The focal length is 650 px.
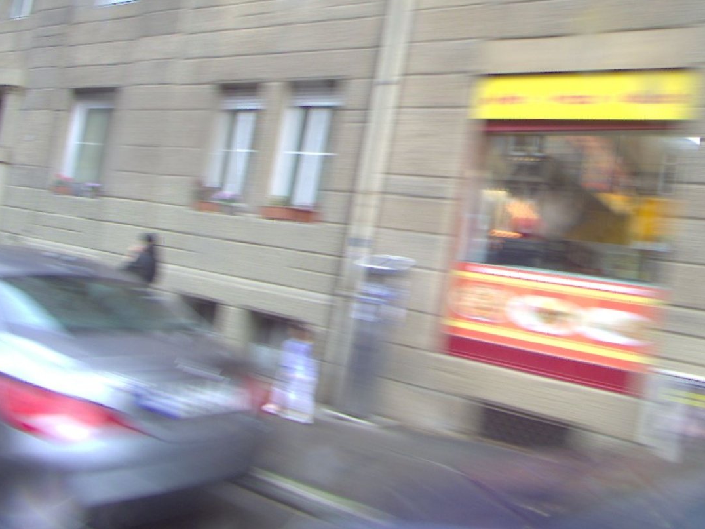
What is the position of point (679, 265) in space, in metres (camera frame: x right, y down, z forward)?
(2.93, 0.01, 5.49)

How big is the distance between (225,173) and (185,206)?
2.65 feet

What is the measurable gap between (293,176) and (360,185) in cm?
187

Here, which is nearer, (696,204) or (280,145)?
(696,204)

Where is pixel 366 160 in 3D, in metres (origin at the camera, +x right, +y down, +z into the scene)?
(0.19, -1.18, 7.77)

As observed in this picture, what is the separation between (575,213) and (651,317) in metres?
5.34

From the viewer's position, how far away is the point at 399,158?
7.57m

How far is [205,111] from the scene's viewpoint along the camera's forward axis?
390 inches

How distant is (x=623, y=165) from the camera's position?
9.85m

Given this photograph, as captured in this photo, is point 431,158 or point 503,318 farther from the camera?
point 431,158

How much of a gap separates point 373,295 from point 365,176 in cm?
157

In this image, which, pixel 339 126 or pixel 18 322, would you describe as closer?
pixel 18 322

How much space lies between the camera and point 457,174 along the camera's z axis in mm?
7071

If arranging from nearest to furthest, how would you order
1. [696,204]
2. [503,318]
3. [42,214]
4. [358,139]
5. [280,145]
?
[696,204]
[503,318]
[358,139]
[280,145]
[42,214]

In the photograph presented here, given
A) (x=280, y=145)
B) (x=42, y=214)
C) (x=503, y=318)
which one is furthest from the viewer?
(x=42, y=214)

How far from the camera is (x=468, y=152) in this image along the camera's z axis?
7080 millimetres

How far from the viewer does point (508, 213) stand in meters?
9.10

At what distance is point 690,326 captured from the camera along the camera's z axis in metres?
5.38

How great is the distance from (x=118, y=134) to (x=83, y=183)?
1.77 meters

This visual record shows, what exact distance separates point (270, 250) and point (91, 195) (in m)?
4.20

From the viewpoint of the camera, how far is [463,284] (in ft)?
23.4

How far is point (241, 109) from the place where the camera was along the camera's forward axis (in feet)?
31.8

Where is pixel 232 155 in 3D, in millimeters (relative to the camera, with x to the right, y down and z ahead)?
(-1803, -1607, 10233)
